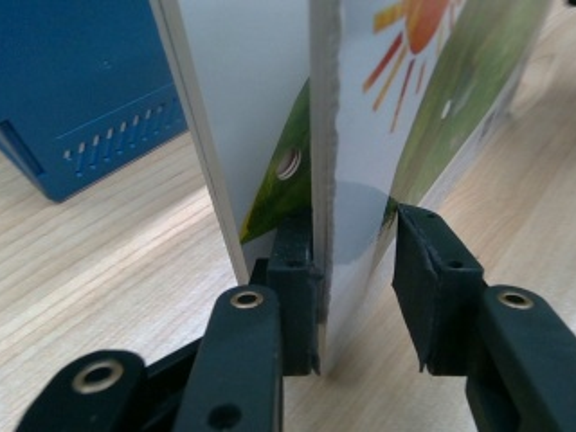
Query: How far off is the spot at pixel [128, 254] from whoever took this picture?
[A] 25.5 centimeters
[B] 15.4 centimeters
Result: [B]
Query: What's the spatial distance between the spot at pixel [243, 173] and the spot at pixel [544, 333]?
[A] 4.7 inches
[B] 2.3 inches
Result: [B]
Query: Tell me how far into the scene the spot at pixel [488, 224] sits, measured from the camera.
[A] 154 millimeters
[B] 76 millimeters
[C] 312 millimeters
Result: [A]
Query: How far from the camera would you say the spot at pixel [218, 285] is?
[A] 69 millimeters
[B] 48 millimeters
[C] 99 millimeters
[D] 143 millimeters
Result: [D]
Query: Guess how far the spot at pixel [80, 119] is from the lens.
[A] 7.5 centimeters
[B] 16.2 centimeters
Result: [B]
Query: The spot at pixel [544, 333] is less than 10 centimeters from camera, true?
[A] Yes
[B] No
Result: [A]
